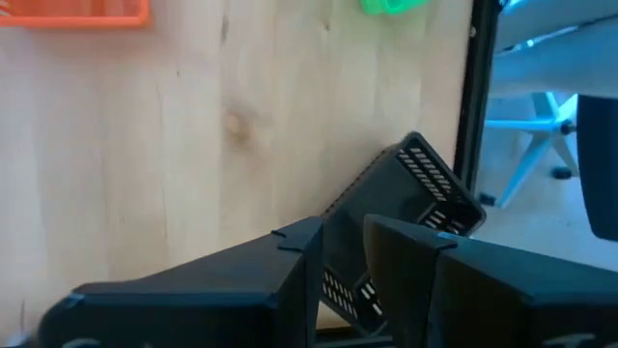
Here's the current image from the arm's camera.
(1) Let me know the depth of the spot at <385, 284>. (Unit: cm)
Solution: 8.0 cm.
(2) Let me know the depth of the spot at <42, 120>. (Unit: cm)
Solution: 24.4 cm.
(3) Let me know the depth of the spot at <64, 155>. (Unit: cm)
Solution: 25.2 cm.
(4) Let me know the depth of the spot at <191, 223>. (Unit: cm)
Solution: 28.7 cm.
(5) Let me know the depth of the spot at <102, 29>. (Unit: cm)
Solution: 24.3 cm.
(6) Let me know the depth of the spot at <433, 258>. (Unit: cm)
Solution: 6.4 cm.
